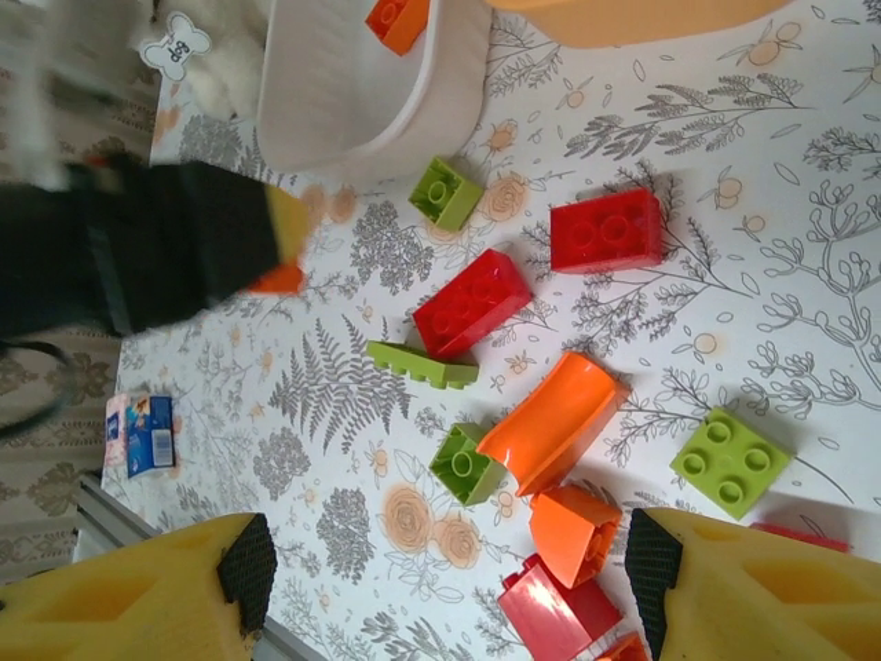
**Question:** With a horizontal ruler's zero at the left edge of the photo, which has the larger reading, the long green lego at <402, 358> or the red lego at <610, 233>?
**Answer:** the red lego

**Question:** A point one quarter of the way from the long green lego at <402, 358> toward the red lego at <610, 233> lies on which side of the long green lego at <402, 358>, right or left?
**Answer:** right

